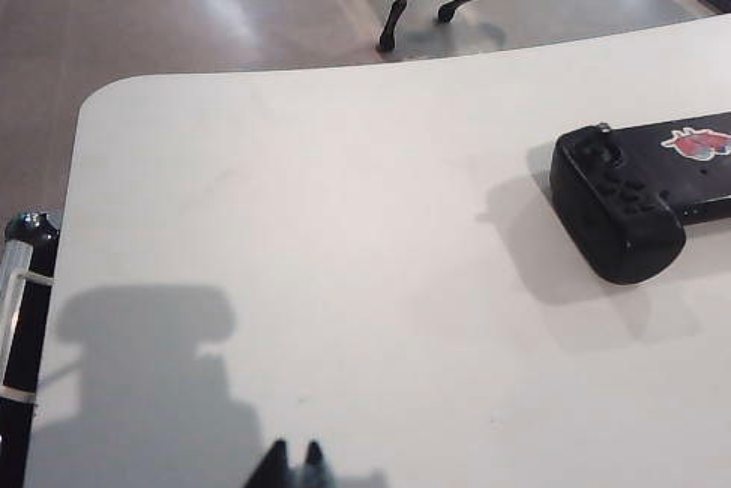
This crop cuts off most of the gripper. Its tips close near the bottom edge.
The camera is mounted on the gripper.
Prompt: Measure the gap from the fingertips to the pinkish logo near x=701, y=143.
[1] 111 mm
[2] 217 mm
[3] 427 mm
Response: 3

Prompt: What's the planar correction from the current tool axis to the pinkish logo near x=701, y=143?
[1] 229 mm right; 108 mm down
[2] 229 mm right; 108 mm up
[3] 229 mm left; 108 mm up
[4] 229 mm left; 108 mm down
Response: 1

